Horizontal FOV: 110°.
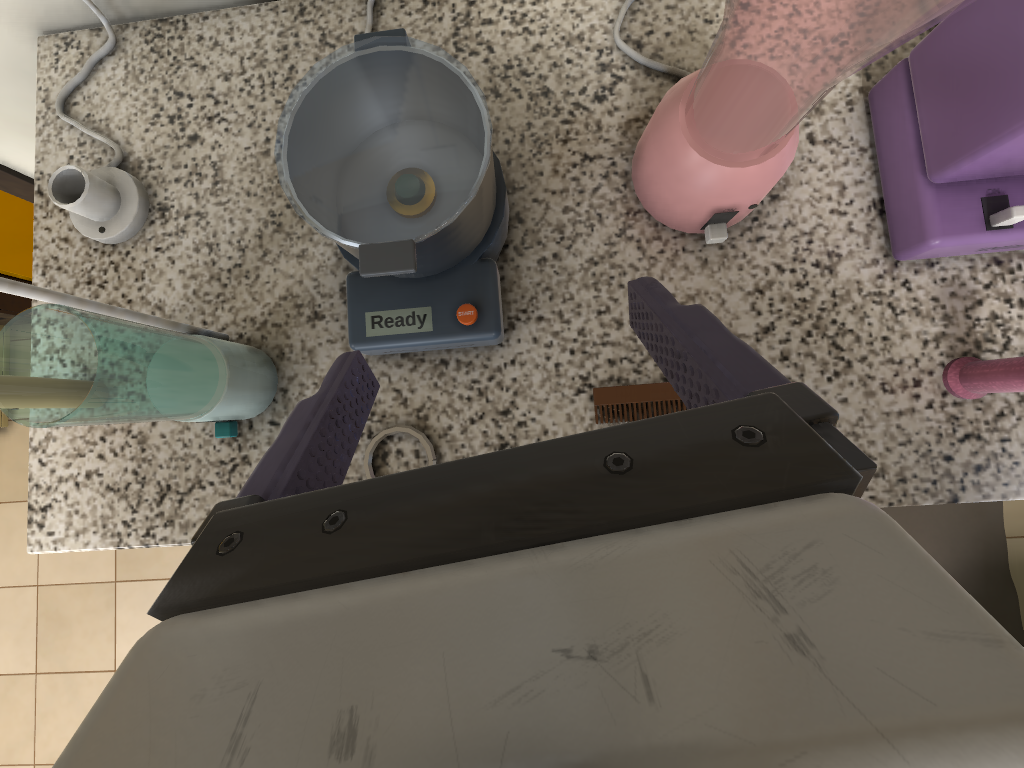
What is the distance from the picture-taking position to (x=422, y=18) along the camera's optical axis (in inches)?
15.08

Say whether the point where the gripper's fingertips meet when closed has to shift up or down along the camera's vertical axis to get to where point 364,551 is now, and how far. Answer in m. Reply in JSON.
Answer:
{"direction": "down", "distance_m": 0.046}

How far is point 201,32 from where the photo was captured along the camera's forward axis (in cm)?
39.9

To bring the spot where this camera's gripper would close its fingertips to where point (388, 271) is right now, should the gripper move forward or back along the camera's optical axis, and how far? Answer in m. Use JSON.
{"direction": "forward", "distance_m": 0.098}

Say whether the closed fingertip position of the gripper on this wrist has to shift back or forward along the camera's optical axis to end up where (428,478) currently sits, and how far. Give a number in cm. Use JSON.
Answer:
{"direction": "back", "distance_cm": 8.4}

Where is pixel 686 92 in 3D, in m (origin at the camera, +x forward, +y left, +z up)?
(0.287, -0.138, 0.231)

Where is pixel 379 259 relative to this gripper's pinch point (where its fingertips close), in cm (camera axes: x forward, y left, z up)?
(9.9, 8.4, 6.6)

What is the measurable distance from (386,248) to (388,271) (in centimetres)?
1.6

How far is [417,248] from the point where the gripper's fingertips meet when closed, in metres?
0.15

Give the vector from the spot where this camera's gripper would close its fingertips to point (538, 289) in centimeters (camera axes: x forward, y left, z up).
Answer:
(20.4, -3.3, 7.3)

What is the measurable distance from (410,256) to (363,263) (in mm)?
33

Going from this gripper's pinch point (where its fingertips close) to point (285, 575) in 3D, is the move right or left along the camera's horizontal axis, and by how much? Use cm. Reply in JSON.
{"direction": "left", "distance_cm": 2.9}

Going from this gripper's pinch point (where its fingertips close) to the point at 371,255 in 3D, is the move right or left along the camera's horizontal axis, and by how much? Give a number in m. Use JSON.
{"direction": "left", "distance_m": 0.090}

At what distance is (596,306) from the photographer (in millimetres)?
351

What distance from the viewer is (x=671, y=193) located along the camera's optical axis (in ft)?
1.03

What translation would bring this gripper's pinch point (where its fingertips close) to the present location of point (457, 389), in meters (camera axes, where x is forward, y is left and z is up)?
(0.203, 0.046, -0.025)

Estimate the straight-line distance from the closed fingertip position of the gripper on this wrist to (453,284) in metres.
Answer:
0.19

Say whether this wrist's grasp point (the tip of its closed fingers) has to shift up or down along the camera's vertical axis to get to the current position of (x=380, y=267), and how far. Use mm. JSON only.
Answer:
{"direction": "up", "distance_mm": 61}

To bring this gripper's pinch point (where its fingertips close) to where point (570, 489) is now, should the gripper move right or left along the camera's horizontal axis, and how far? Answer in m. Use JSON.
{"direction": "right", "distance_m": 0.016}
